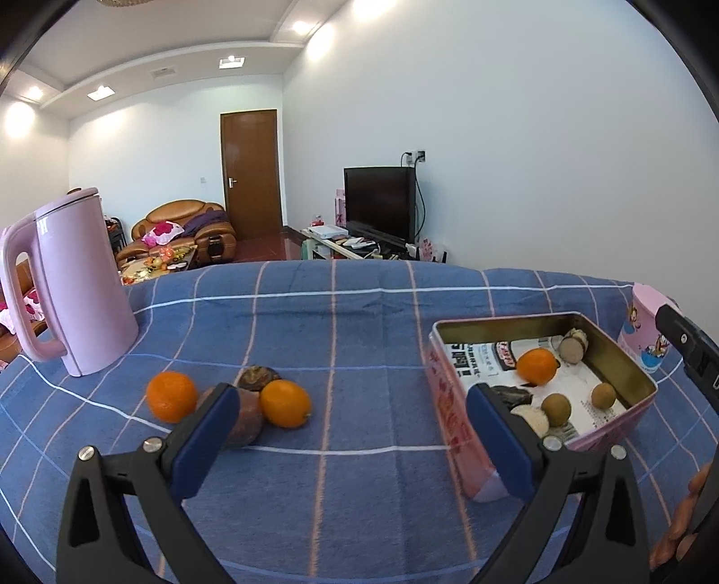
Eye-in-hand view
the depth at the pink tin at (494, 321)?

roughly 24.5 centimeters

Report the depth value at the spot at pixel (567, 400).

roughly 16.3 centimeters

How far does the camera sit from the spot at pixel (166, 238)?

roughly 263.0 centimeters

What's the camera depth reading for the spot at pixel (490, 139)?

roughly 100.1 centimeters

Tell me if the spot at pixel (456, 82) is nearer to the camera than 200 centimeters. Return a boolean.

true

Is it the spot at pixel (241, 405) or the spot at pixel (247, 306) that's closer to the camera?

the spot at pixel (241, 405)

Under 100 centimeters from the camera, the spot at pixel (136, 224)? Return a boolean.

false

